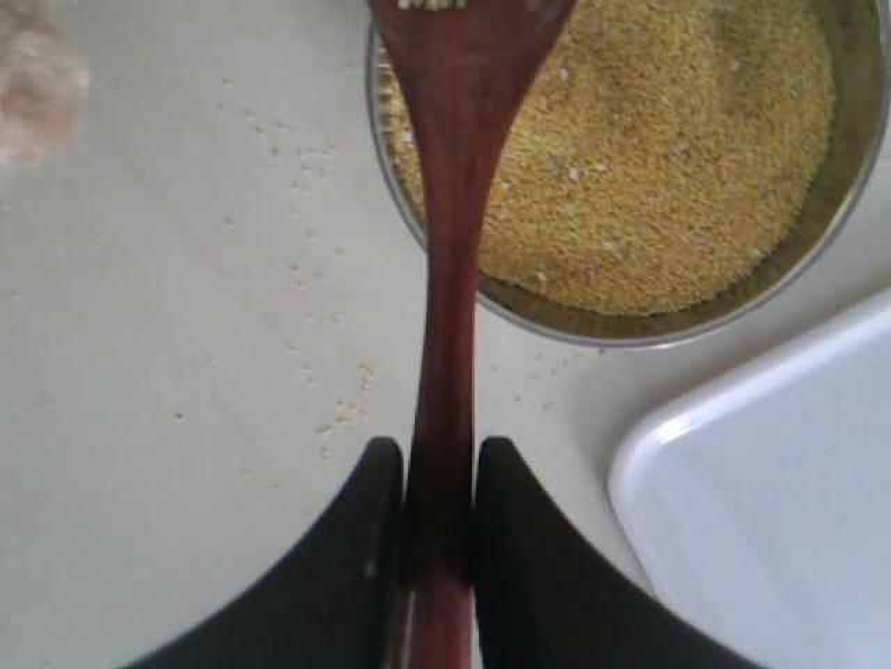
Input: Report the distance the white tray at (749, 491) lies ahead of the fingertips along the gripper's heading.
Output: 13.0 cm.
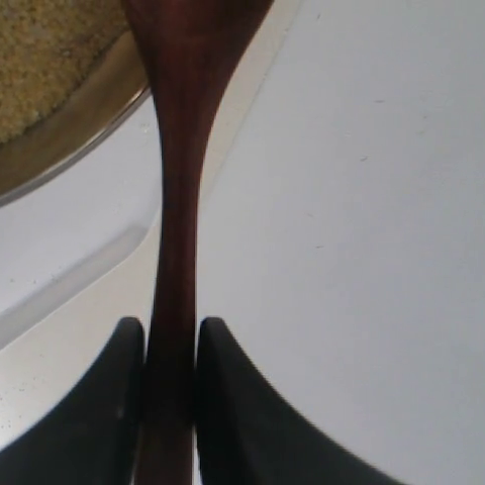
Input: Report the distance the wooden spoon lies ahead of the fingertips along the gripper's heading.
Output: 1.9 cm.
